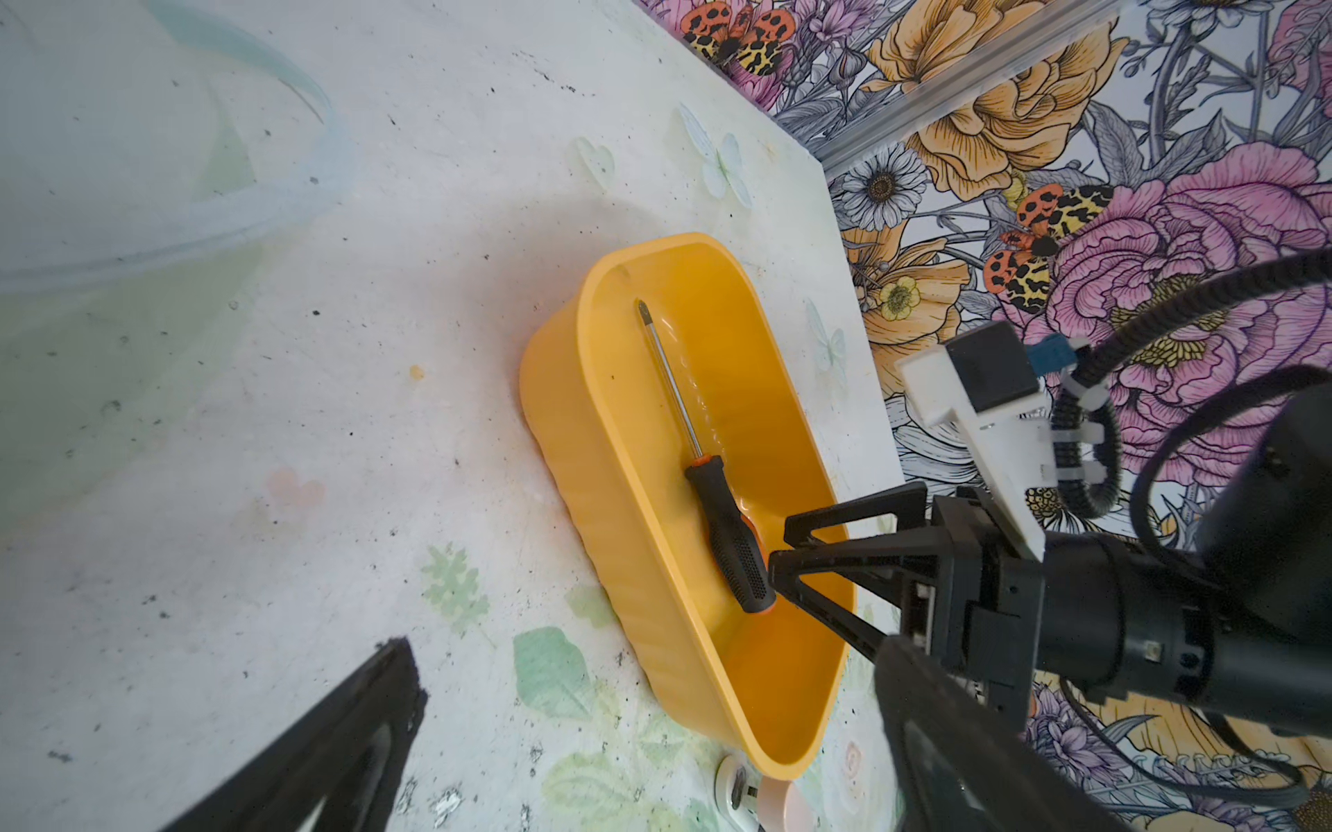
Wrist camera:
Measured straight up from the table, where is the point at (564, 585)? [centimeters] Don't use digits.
zero centimetres
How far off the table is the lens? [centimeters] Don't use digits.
twenty centimetres
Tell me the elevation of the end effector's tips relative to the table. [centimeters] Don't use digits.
twelve centimetres
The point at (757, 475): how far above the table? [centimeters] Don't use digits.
two centimetres
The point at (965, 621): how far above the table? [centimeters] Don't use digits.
fifteen centimetres
